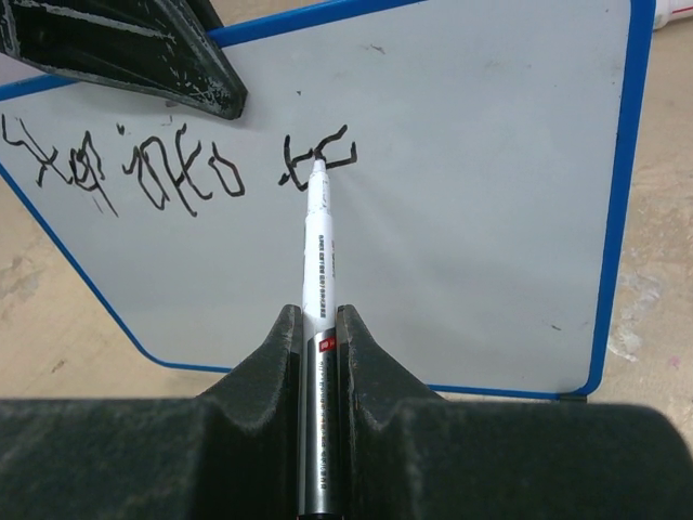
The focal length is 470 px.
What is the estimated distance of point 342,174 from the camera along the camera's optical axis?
0.626 ft

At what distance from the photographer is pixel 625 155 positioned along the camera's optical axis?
0.525ft

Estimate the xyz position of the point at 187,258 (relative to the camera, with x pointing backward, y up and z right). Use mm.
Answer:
(-247, 1, -85)

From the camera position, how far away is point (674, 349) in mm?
264

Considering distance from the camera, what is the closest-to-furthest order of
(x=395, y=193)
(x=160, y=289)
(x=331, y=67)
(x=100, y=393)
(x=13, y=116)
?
(x=331, y=67) → (x=395, y=193) → (x=13, y=116) → (x=160, y=289) → (x=100, y=393)

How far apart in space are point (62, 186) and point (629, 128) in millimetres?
250

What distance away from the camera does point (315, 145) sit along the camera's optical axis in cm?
18.5

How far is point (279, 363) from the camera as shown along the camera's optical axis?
0.307 feet

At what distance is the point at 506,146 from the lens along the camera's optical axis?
16.8cm

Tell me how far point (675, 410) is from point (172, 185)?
27.7 cm

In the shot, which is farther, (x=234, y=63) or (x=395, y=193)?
(x=395, y=193)

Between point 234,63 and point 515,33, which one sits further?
point 234,63

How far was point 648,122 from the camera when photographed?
35.2cm

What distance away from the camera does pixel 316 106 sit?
0.17 m

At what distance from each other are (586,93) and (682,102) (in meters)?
0.27

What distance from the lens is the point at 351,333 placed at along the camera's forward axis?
0.11 m

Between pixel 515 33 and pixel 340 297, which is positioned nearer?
pixel 515 33

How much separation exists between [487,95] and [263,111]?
0.269 feet

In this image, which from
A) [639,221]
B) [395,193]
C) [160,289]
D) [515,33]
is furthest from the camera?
[639,221]

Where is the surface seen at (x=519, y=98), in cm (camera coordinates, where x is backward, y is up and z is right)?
(-15.6, 5.3, 5.6)

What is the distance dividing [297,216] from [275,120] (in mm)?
45

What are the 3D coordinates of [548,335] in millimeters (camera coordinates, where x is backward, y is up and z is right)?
(-221, -35, 93)

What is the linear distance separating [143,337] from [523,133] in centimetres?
26.3
